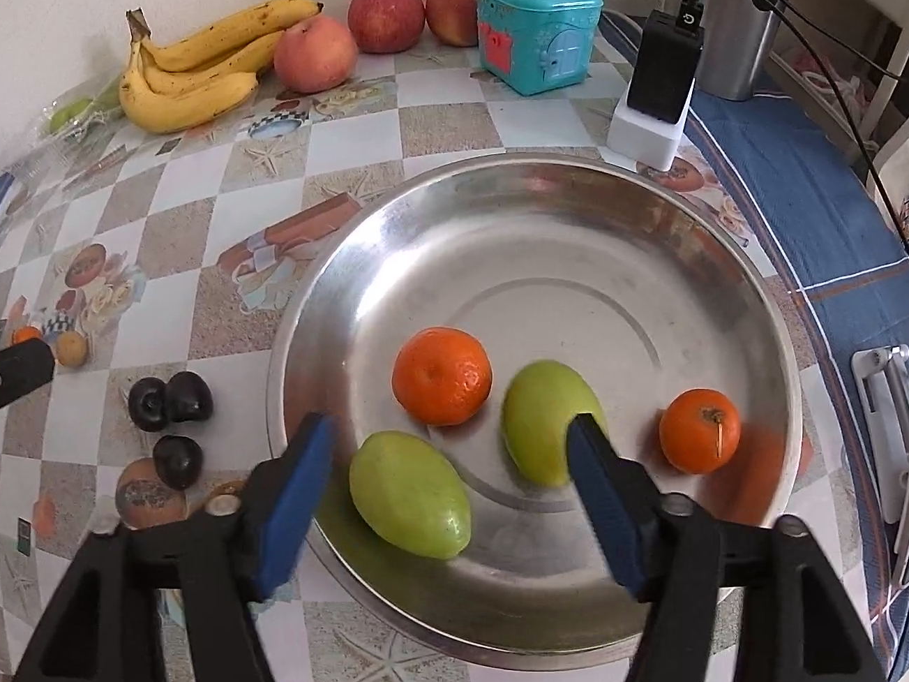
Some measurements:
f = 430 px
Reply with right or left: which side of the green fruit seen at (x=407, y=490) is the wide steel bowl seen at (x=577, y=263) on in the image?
Right
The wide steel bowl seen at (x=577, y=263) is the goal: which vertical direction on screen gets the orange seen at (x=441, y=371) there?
Up
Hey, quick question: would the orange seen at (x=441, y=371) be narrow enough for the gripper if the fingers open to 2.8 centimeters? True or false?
False
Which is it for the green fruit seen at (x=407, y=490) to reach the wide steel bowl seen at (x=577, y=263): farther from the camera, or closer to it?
Farther
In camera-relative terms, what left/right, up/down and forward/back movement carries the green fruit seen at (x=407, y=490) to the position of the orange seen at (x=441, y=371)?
Right by 1.2 centimeters / up by 3.9 centimeters / forward by 2.2 centimeters
